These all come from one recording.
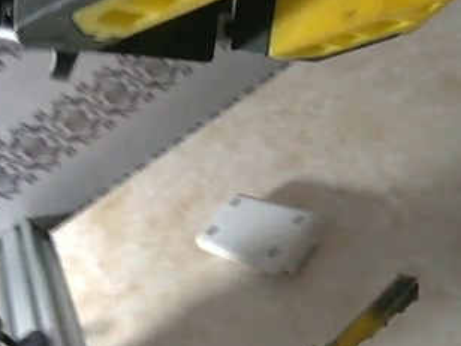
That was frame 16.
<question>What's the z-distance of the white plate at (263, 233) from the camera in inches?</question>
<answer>19.9 in.</answer>
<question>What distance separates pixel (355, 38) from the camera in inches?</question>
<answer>6.6 in.</answer>
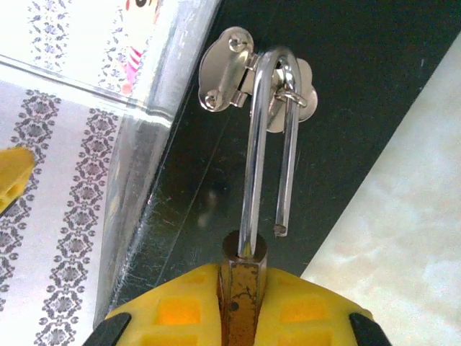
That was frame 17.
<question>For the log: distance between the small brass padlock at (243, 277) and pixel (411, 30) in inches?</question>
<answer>4.1 in.</answer>
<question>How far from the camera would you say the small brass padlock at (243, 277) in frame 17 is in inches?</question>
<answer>2.9 in.</answer>
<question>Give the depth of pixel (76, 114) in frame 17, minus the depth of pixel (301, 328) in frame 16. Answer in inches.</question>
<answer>9.7 in.</answer>
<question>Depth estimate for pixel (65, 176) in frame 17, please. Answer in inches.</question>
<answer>25.4 in.</answer>
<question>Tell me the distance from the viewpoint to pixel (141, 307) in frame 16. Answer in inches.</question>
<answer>21.5 in.</answer>
